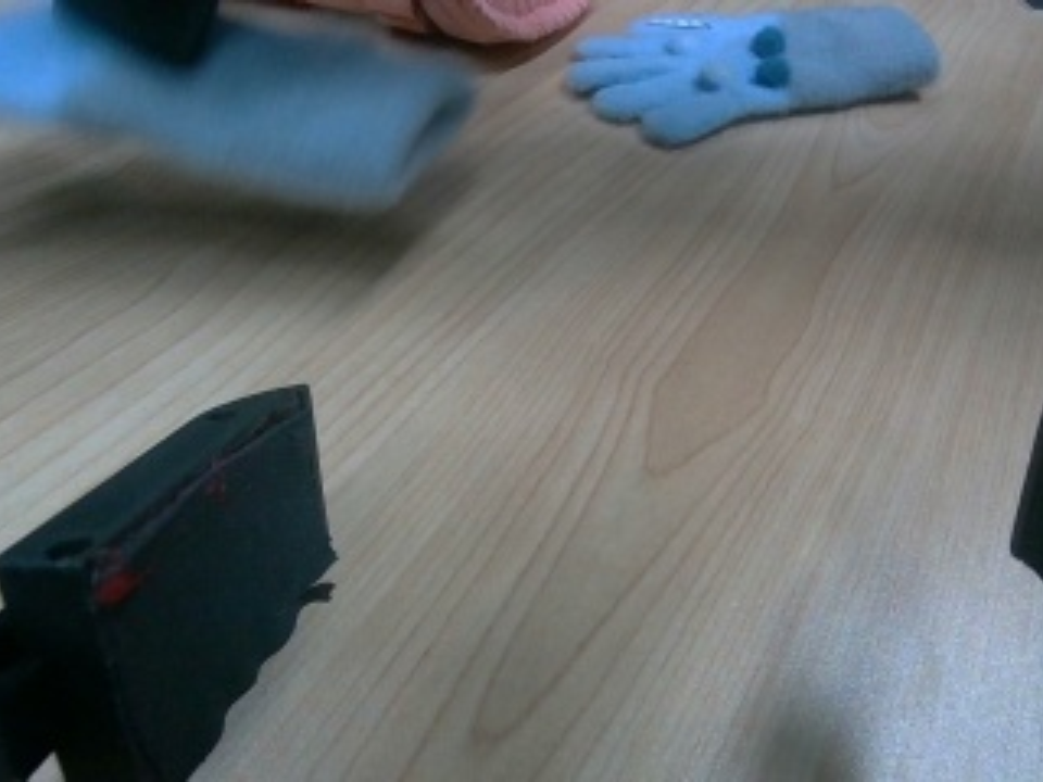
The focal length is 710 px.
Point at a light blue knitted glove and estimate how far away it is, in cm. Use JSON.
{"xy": [705, 73], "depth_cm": 24.9}
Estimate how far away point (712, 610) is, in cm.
12.5
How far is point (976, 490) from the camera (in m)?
0.147
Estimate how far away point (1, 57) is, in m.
0.142
